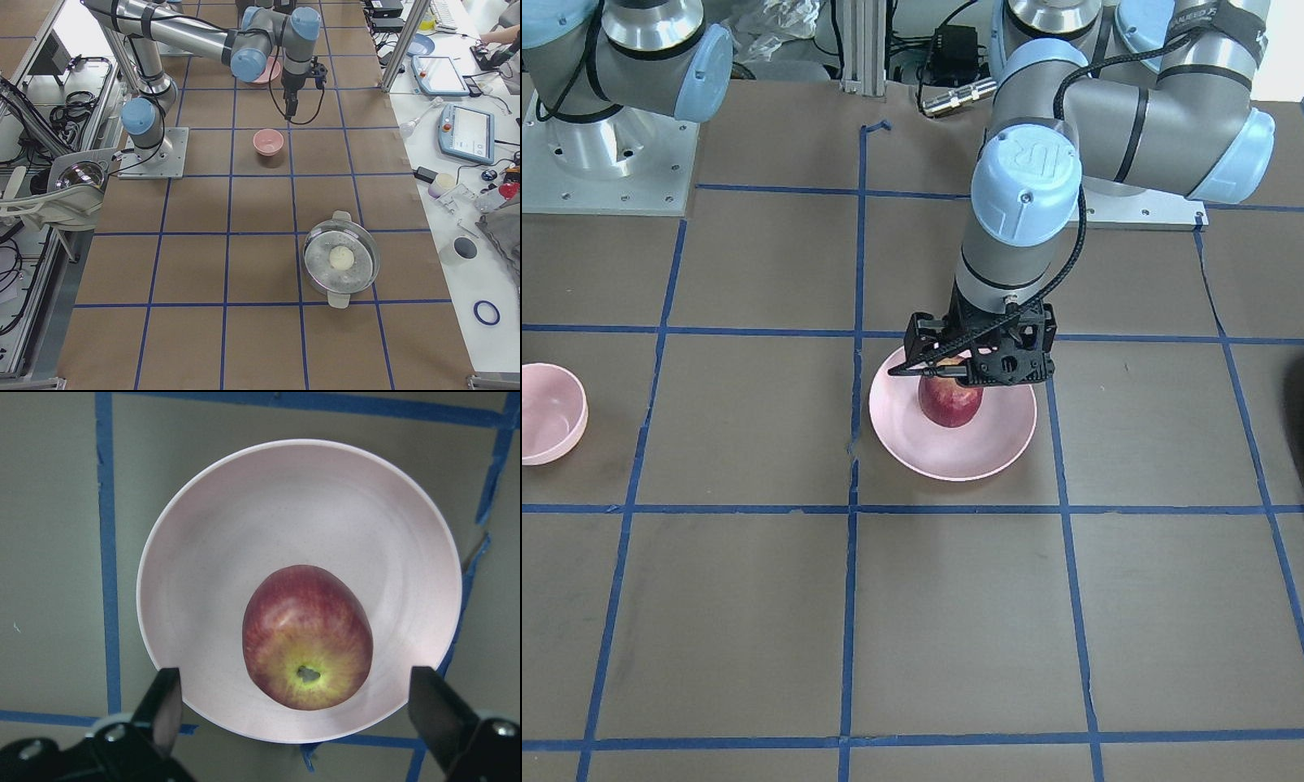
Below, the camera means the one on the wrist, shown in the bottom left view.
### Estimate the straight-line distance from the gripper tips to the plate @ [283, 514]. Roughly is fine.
11 centimeters

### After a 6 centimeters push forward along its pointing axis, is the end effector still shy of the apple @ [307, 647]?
No

